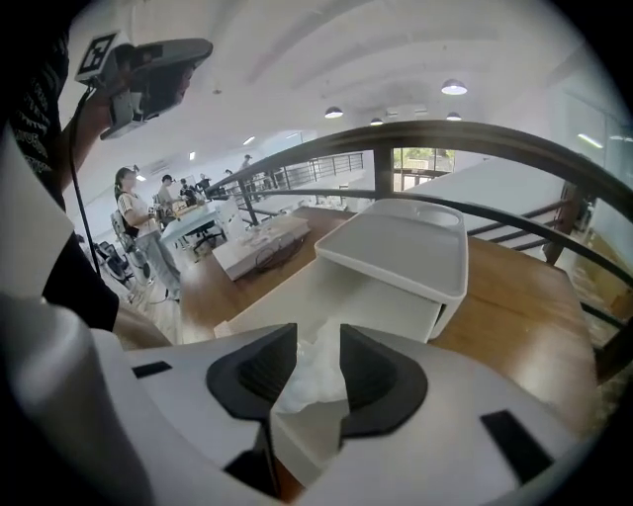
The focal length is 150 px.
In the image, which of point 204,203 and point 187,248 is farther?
point 187,248

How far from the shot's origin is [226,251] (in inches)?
15.53

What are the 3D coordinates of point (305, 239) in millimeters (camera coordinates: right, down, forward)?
(-37, -36, 452)

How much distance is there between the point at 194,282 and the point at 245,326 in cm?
34.3

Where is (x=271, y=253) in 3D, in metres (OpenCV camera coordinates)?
(-0.126, 0.006, 0.399)

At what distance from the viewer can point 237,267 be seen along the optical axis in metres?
0.342

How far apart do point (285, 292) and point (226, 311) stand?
0.558ft

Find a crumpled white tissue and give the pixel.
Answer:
(315,380)

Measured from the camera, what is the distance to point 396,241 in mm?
198

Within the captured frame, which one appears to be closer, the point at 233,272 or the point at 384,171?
the point at 233,272

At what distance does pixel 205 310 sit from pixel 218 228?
339.7cm

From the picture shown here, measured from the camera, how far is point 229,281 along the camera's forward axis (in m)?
0.348

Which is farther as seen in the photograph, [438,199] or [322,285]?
[438,199]

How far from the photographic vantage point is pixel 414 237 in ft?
0.640

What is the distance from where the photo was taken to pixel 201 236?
9.162ft

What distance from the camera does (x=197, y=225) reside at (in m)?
1.189

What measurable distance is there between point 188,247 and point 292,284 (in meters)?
3.617

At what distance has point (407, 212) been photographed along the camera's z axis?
0.258 metres
